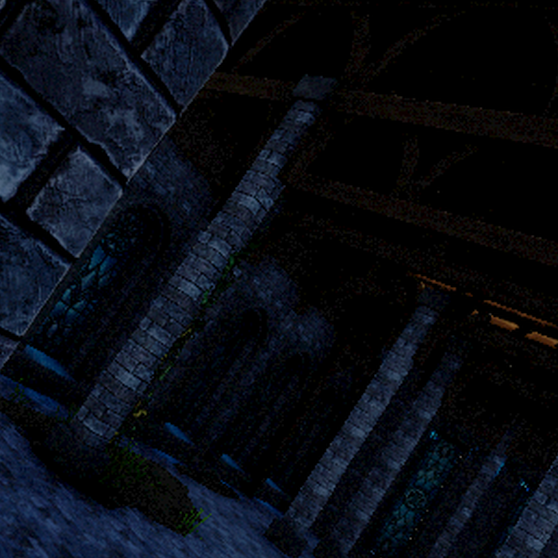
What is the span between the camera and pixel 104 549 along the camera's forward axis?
6.54 meters

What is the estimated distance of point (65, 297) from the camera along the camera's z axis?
11.9 meters

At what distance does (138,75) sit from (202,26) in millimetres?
186

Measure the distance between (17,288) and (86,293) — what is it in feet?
38.8

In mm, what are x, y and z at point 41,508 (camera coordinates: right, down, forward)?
(-2675, 2583, 6290)

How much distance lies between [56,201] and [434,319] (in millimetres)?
15109

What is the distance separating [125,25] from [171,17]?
4.4 inches

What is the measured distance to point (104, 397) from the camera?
26.9 ft

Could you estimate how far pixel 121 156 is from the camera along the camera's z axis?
46.7 inches

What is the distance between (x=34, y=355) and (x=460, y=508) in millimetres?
15229

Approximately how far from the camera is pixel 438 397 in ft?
58.3

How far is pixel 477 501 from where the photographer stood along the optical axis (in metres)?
20.6

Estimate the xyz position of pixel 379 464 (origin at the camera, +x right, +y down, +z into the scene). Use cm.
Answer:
(256, 512, 1742)

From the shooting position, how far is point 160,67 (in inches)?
46.4

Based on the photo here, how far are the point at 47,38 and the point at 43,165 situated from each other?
23cm

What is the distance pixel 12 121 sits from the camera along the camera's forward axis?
98 cm

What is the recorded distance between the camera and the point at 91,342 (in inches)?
484

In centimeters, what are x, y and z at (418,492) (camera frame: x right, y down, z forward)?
(449, 730, 2187)
